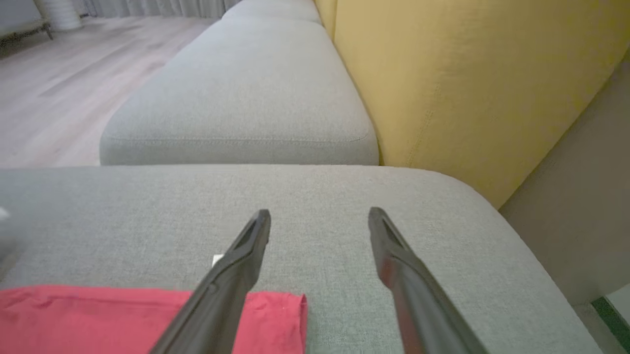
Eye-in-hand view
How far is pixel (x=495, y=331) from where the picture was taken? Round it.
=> approximately 20cm
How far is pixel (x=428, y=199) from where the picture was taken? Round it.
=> approximately 32cm
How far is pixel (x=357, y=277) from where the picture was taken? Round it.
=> approximately 22cm
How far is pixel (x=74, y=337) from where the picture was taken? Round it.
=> approximately 16cm
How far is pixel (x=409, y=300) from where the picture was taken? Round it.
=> approximately 7cm
